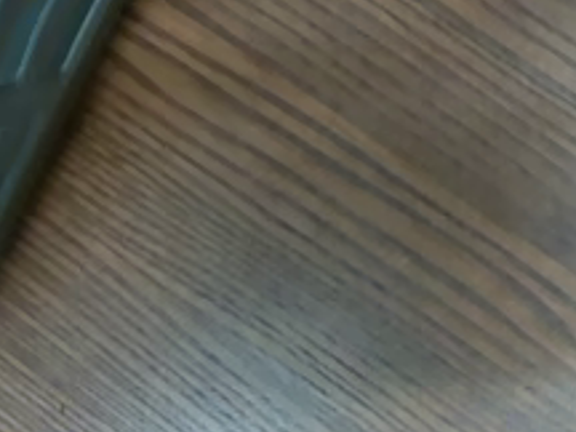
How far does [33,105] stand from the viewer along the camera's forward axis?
0.198 meters

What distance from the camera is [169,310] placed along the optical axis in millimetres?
258

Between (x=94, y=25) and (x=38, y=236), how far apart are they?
0.267 ft

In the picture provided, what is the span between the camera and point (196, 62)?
9.59 inches

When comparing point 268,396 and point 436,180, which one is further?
point 268,396

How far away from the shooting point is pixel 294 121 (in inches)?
9.41

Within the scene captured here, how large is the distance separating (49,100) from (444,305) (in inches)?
4.46

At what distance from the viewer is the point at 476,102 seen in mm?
225

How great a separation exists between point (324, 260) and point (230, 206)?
30 mm

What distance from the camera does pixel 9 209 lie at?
9.11 inches

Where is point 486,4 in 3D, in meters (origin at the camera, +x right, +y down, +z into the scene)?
(0.052, -0.056, 0.220)

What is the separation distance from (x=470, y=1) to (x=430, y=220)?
0.059 meters

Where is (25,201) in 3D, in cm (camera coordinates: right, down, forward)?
(-7.4, -0.5, 26.3)

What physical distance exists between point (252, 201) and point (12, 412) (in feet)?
0.328

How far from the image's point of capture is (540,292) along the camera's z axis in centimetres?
22.9

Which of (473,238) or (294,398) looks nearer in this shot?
(473,238)

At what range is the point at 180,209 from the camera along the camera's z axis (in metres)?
0.252

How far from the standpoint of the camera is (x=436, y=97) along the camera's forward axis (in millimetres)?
228

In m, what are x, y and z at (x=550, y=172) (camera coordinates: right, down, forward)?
(0.070, -0.012, 0.223)

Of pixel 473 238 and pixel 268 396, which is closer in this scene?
pixel 473 238

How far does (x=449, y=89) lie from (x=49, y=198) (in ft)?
0.390
